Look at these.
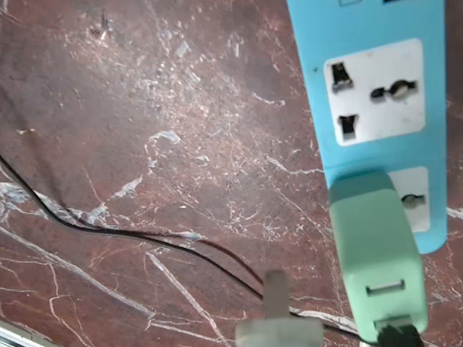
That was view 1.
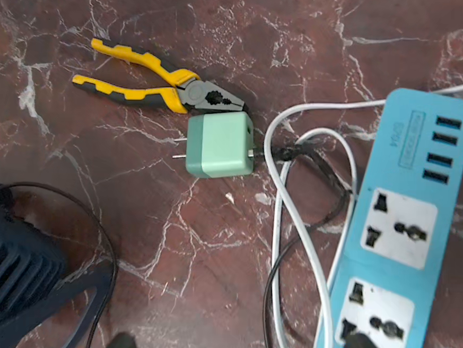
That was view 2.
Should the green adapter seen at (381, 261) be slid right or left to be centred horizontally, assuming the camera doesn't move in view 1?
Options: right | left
left
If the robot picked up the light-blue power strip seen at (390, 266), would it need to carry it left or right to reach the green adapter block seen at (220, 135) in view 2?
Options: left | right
left
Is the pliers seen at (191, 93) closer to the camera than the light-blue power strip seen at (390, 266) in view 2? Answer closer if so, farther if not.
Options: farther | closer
farther
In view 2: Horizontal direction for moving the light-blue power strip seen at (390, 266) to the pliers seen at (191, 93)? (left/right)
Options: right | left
left
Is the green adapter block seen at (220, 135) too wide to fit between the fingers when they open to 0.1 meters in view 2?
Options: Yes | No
No
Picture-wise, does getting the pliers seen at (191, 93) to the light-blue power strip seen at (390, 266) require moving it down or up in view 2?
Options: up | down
down
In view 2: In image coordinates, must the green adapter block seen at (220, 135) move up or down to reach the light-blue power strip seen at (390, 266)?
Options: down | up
down
